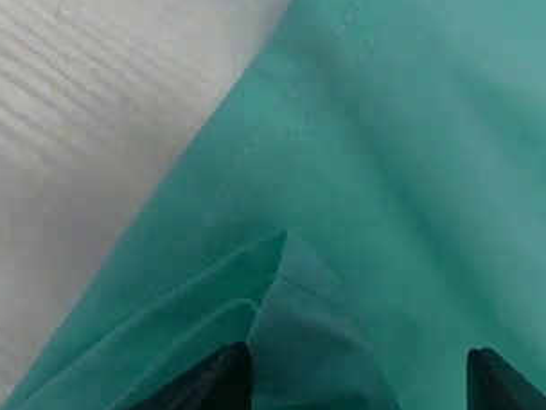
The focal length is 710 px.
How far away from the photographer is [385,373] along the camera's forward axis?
0.538 feet

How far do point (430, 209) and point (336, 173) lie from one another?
2.4 cm

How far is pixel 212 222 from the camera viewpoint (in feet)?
0.52

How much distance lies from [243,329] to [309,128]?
47 mm

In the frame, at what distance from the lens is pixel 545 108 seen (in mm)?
172

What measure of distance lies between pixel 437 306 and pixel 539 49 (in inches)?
2.75

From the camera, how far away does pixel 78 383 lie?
15.2 centimetres

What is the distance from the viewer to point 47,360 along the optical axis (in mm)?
155

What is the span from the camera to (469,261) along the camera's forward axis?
167mm

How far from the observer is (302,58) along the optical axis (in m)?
0.16

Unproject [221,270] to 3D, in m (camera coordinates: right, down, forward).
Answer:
(-0.011, 0.014, 0.156)

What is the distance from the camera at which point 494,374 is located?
0.378 feet

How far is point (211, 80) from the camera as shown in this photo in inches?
6.35

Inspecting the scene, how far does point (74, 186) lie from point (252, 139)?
0.04m

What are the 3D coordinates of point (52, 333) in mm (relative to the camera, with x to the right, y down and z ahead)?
(-46, 28, 156)

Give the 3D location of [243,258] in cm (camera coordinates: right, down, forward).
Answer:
(-0.6, 1.2, 15.7)

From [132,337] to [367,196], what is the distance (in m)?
0.06
